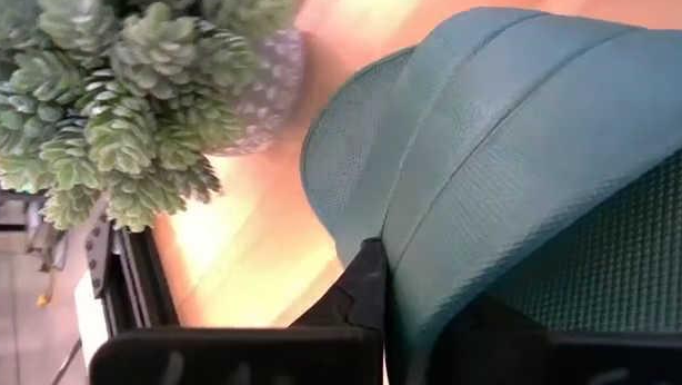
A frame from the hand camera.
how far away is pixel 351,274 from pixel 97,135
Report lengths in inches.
around 3.9 inches
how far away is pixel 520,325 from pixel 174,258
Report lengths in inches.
around 11.1 inches
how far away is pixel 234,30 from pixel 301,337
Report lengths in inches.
around 4.9 inches
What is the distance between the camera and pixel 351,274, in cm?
around 8.2 centimetres
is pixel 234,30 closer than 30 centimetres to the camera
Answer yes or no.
yes
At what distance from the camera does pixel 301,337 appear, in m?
around 0.035 metres
